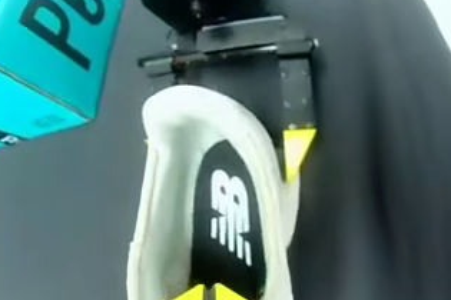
the white logo how wide
Use inches. Reply in plain English. -> I'd say 0.9 inches.
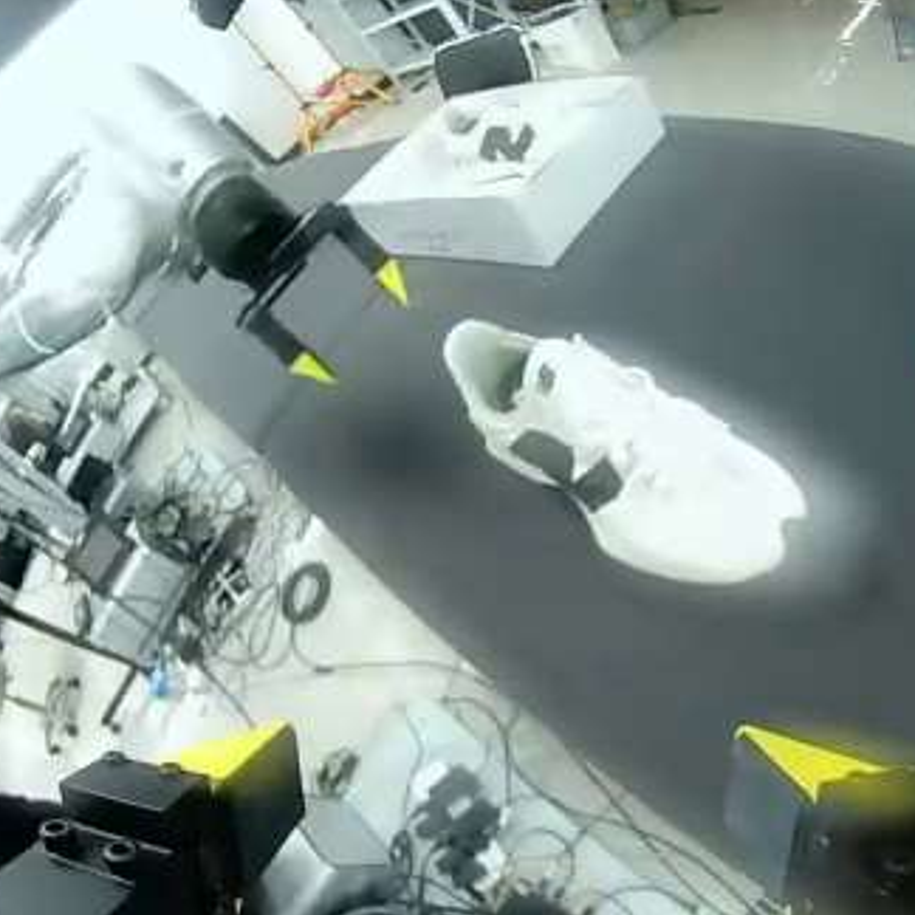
the shoe at (x=684, y=501) how wide
Use inches. Reply in plain English. -> I'd say 3.8 inches.
